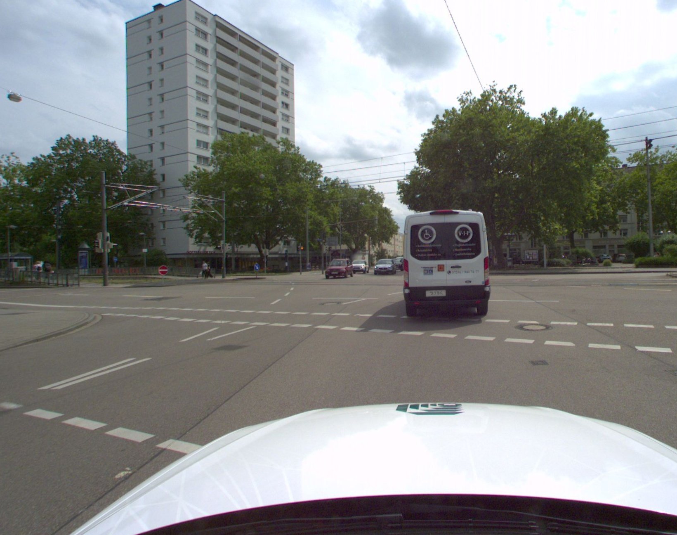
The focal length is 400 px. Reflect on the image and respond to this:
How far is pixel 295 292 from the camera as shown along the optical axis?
63.9 ft

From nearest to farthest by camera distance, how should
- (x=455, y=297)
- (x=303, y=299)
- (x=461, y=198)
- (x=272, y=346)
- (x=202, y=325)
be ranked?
(x=272, y=346), (x=455, y=297), (x=202, y=325), (x=303, y=299), (x=461, y=198)

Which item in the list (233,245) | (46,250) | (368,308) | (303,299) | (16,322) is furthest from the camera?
(46,250)

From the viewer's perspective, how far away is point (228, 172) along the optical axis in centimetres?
5728

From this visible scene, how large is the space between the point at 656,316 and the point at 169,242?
76737mm

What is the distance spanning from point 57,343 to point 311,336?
5.94 meters

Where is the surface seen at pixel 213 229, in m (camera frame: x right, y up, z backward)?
(-16.13, 5.21, -59.28)

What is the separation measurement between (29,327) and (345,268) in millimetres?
20621

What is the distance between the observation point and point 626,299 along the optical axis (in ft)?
33.3

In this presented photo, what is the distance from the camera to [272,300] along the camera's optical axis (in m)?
16.5

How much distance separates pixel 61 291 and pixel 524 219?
43.9 m

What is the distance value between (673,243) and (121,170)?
255 feet

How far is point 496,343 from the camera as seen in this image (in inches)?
251

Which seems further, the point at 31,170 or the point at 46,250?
the point at 46,250

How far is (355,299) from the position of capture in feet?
46.6

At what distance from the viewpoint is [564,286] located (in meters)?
14.5

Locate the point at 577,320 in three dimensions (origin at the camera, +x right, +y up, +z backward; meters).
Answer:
(5.05, -1.14, -7.64)

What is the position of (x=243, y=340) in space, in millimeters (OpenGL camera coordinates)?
(-1697, -1372, -8314)

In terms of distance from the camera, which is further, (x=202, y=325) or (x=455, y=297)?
(x=202, y=325)

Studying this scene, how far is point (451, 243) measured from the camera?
327 inches

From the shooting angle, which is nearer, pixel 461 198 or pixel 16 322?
pixel 16 322

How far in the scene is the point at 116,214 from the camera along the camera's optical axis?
71.7 m

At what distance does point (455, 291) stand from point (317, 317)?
3.85m
